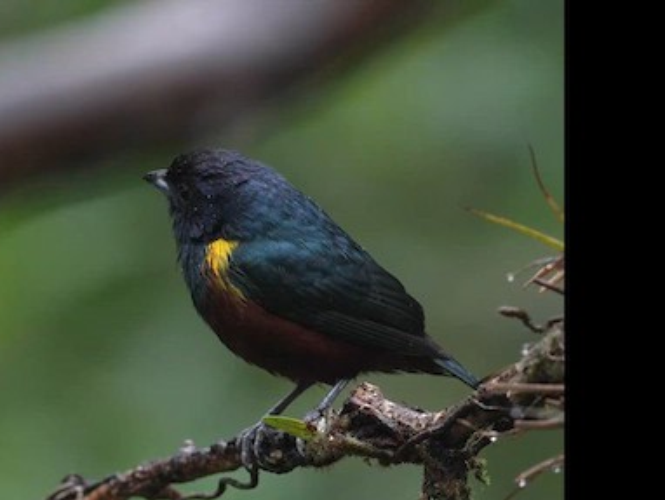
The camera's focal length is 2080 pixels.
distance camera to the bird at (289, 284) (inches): 22
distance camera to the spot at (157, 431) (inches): 27
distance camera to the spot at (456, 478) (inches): 18
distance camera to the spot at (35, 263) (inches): 29
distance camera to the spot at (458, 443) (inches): 18
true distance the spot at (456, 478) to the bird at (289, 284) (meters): 0.11
